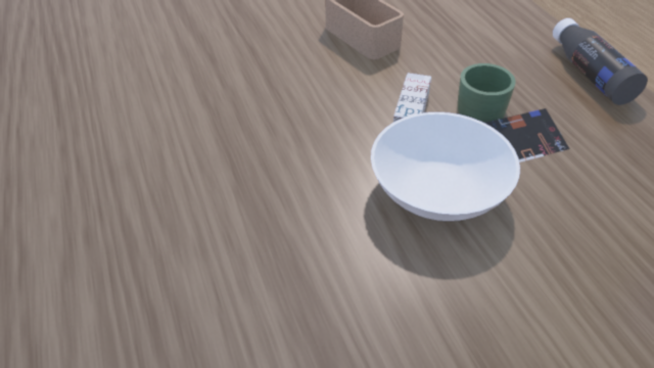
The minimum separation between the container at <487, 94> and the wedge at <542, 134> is 1.0 cm.
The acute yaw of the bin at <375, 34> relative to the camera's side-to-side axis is 53 degrees.
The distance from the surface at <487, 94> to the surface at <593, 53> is 16.2 cm.
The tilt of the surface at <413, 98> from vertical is 90 degrees.
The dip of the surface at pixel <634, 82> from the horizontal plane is 90 degrees.
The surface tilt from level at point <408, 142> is 51 degrees.
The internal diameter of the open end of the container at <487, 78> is 5.0 cm.
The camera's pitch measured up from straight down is 44 degrees.
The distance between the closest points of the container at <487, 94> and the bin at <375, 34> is 12.2 cm.
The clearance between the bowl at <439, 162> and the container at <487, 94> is 4.3 cm.
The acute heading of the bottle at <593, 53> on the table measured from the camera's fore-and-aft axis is 15 degrees.
